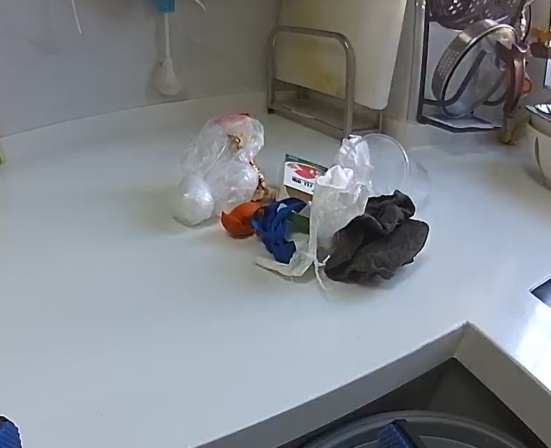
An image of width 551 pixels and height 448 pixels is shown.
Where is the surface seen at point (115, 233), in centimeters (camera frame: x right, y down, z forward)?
(-14.9, 0.6, 40.0)

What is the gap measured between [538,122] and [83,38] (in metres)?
0.69

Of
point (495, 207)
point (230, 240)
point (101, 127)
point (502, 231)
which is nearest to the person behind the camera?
point (230, 240)

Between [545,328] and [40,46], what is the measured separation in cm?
71.9

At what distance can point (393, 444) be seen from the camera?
0.325ft

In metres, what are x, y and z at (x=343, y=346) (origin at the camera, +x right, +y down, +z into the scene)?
(0.046, 0.079, 0.283)

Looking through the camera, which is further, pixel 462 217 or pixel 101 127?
pixel 101 127

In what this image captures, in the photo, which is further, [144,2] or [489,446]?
[144,2]

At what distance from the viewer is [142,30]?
651 millimetres

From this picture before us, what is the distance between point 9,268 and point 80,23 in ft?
1.44

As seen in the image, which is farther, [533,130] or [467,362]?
[533,130]

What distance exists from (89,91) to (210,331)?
1.712ft

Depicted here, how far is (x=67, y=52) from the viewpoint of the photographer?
1.972 ft

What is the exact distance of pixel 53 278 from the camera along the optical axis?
330 millimetres

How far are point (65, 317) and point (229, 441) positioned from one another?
0.15 meters

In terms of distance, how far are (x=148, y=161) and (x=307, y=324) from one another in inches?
14.46

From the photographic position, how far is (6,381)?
0.23m

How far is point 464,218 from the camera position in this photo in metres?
0.48

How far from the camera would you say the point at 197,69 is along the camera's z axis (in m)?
0.73

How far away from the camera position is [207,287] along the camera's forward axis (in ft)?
1.09

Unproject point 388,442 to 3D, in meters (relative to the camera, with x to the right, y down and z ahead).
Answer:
(0.031, 0.054, 0.102)

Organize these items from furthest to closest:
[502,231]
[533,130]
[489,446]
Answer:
[533,130], [502,231], [489,446]

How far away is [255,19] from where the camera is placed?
73.9 centimetres
